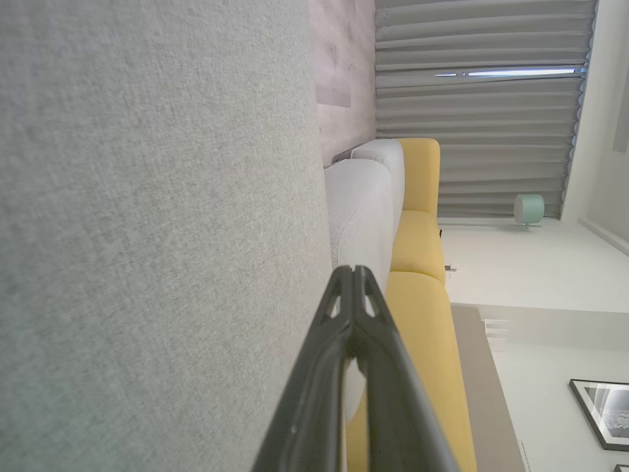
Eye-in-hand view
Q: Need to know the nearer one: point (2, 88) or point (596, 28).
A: Point (2, 88)
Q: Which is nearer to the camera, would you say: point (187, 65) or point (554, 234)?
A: Point (187, 65)
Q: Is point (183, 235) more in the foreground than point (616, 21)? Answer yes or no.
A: Yes
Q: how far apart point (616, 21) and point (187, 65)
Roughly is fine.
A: 400 centimetres
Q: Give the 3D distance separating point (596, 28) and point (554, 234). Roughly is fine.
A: 187 centimetres
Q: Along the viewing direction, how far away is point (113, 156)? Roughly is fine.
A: 12 centimetres
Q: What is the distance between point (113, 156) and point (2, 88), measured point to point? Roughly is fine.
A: 3 centimetres
